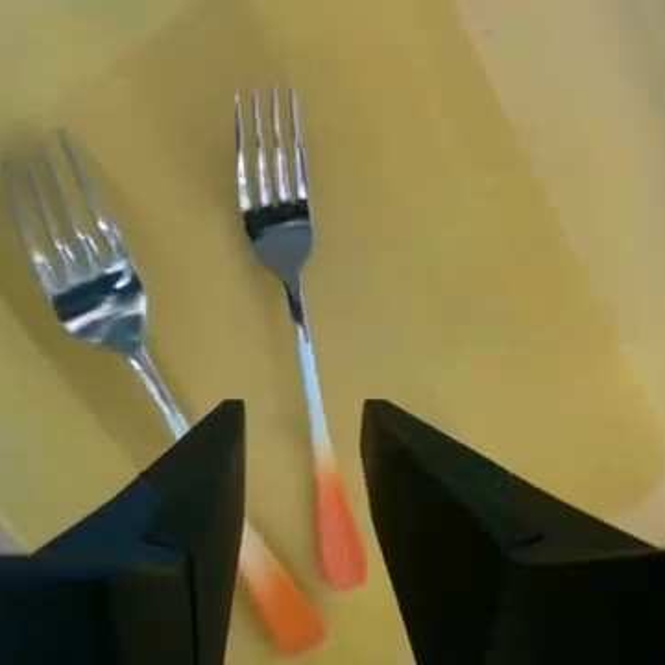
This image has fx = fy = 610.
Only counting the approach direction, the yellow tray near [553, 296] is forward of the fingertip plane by 10.5 cm.
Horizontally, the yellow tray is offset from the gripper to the right.
